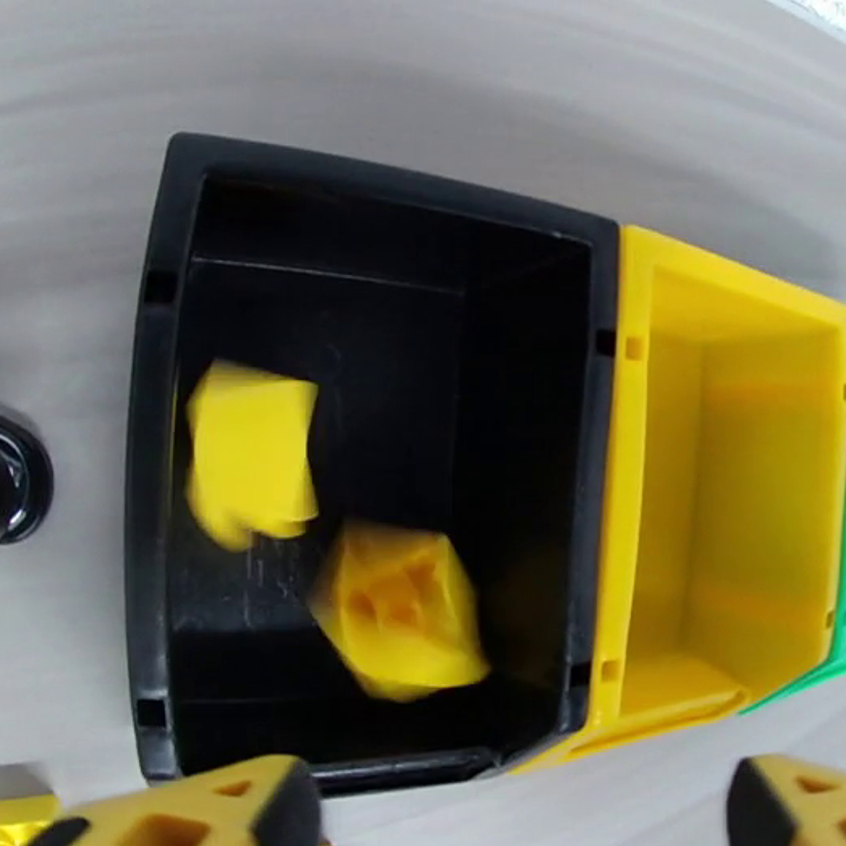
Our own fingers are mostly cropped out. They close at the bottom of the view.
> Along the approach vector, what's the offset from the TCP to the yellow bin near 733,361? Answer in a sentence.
To be level with the yellow bin near 733,361, the gripper must still advance 21.2 centimetres.
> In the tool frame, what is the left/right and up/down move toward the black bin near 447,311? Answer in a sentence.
To center the black bin near 447,311 on the tool axis, the gripper moves 2.1 centimetres left and 2.8 centimetres up.
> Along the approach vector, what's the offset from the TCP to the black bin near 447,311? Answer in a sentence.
To be level with the black bin near 447,311, the gripper must still advance 17.3 centimetres.
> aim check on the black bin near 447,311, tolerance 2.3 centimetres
No.
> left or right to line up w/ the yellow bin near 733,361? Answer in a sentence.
To reach the yellow bin near 733,361, the hand has to go right.
